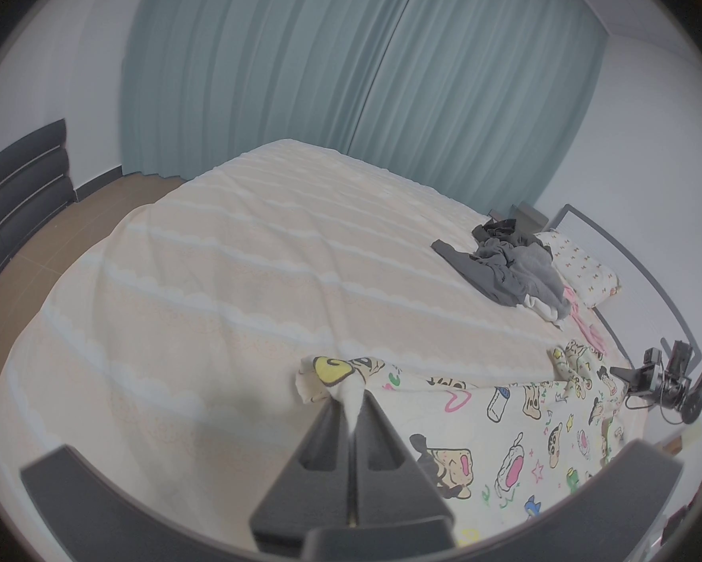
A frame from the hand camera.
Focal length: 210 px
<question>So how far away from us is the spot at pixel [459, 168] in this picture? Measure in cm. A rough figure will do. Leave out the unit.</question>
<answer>122</answer>
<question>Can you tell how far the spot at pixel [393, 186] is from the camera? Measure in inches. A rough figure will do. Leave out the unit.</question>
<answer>27</answer>
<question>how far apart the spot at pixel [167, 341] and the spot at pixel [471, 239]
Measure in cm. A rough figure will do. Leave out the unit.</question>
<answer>66</answer>
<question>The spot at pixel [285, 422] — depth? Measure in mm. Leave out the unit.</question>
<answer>109</answer>
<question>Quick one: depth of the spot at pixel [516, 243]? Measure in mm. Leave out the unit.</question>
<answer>483</answer>
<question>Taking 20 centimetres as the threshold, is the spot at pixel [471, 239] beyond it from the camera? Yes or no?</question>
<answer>yes</answer>
